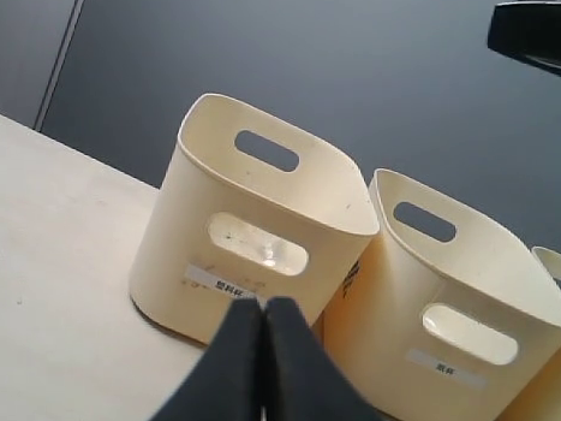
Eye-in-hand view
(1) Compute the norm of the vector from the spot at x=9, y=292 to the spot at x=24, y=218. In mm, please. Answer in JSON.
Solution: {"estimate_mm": 113}
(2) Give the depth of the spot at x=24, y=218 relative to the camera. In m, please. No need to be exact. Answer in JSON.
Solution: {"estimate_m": 0.54}
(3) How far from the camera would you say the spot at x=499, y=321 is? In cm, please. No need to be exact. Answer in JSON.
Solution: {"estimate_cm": 47}
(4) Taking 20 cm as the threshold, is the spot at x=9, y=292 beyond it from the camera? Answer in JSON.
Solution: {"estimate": true}
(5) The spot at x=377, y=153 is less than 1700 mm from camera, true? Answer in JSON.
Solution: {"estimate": true}
